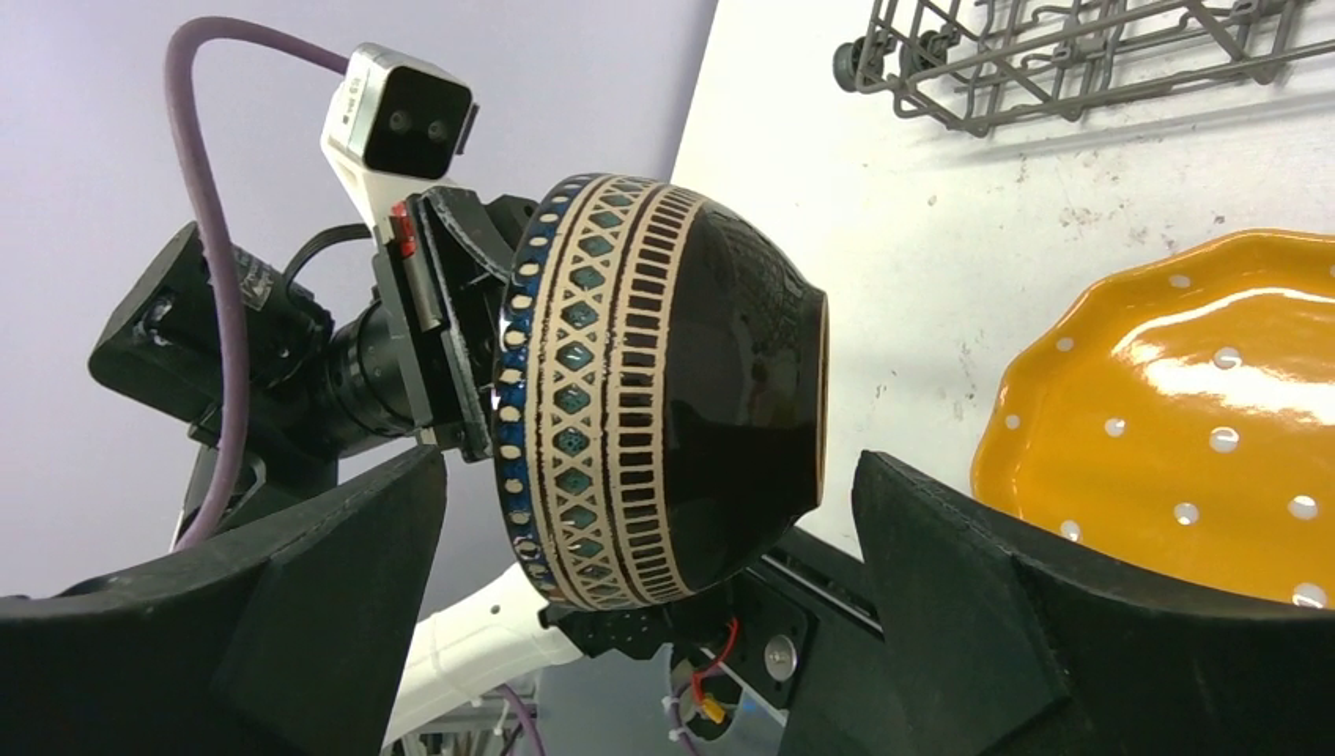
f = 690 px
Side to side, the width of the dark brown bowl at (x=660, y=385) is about 0.069 m.
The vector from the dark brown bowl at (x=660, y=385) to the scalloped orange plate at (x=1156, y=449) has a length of 0.244 m.
